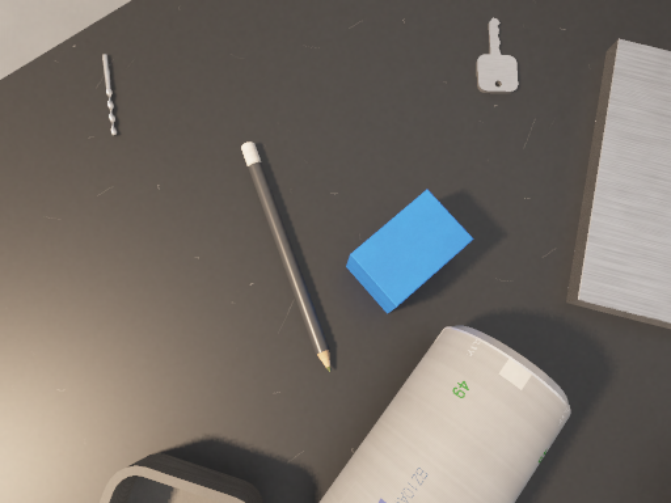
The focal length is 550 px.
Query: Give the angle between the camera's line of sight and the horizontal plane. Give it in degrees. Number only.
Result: 78
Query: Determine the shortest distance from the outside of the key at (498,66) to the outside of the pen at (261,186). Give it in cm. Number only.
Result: 13.3
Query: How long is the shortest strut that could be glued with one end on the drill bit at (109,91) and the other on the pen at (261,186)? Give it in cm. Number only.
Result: 6.9
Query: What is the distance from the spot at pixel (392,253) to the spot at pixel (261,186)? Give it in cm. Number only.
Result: 8.2
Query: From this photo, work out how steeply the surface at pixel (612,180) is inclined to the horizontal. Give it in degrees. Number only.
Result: 0
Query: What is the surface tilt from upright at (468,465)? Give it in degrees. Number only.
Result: 90
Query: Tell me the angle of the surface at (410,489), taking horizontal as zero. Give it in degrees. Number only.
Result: 22
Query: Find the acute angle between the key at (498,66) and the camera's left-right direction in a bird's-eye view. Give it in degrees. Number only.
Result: 89
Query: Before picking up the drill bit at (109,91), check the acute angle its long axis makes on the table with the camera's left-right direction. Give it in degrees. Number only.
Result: 79
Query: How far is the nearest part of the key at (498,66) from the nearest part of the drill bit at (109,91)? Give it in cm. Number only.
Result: 20.7
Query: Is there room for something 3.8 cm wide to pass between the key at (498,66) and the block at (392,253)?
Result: yep
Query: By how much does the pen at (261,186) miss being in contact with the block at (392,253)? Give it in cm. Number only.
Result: 2.3
